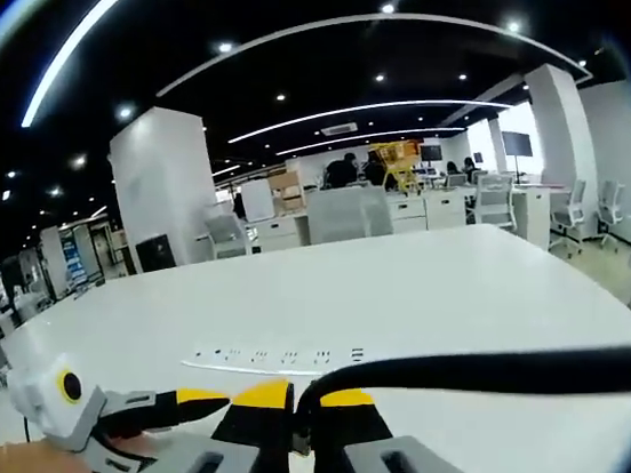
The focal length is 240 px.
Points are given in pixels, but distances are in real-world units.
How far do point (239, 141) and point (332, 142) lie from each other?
81.27 inches

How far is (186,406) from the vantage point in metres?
0.146

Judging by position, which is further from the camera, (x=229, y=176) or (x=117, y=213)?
(x=229, y=176)

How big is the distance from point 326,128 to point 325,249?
5092mm

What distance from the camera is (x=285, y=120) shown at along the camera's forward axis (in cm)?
478.2

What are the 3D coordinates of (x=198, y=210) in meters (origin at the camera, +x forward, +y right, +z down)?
(2.847, -1.500, -0.362)

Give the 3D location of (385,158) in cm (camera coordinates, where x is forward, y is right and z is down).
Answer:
(230.3, 71.7, -80.7)

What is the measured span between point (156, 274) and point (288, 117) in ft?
15.149

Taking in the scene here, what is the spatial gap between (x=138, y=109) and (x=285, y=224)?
261.6cm

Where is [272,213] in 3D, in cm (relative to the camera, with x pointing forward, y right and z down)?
(234.3, -41.8, -23.4)

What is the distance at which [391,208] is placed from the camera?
82.41 inches

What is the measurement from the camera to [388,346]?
0.864 feet

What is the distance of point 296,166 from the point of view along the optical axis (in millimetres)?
5515

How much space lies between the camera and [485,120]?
4484mm

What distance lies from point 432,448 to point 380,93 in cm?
511.1

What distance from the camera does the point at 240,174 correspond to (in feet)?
17.229

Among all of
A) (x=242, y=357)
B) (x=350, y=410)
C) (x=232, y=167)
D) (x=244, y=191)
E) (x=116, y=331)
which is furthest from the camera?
(x=232, y=167)

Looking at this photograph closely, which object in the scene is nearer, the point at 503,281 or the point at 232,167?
the point at 503,281

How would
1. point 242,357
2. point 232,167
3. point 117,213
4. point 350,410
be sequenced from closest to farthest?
point 350,410 < point 242,357 < point 117,213 < point 232,167

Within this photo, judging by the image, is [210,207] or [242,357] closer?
[242,357]

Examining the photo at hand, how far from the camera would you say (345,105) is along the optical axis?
4.545m

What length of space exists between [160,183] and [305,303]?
269.3cm

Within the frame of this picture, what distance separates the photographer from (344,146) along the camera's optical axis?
5.305 m
